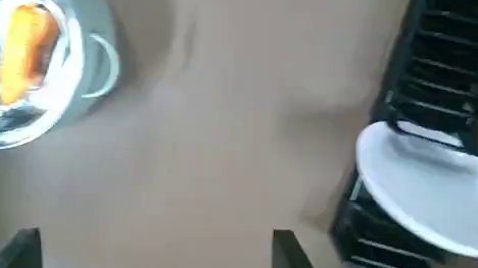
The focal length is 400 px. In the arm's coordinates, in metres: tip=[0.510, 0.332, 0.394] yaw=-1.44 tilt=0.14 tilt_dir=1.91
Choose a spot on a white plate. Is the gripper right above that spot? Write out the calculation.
White plate: pixel (446, 195)
Spot straight below the gripper: (214, 94)
Error right in the picture ≈ 0.264 m
Error up in the picture ≈ -0.100 m
Picture right, in the arm's axes = (cos(yaw), sin(yaw)) = (cos(-1.44), sin(-1.44)) = (0.130, -0.991)
Picture up, in the arm's axes = (-sin(yaw), cos(yaw)) = (0.991, 0.130)
Move = error right × picture right + error up × picture up = 0.264 × (0.130, -0.991) + (-0.100) × (0.991, 0.130) = (-0.065, -0.275) m
Target = tip + move = (0.510, 0.332) + (-0.065, -0.275) = (0.445, 0.057) m
Distance to move = √((-0.065)² + (-0.275)²) = 0.283 m
Lined up (within 0.02 m)? 0.283 ≥ 0.02, so no
